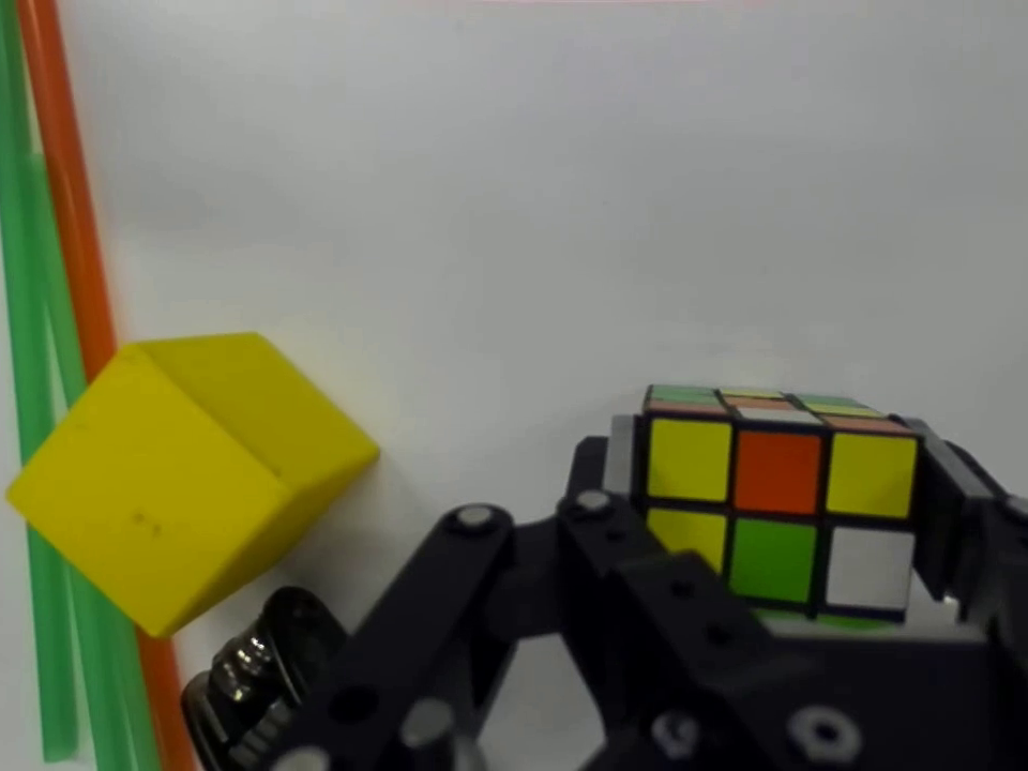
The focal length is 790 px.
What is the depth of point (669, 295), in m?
0.213
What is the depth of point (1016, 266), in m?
0.205
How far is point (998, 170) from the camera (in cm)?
20.3
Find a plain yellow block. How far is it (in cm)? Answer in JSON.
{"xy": [185, 469], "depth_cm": 17.1}
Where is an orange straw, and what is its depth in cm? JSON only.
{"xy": [69, 193], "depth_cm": 22.2}
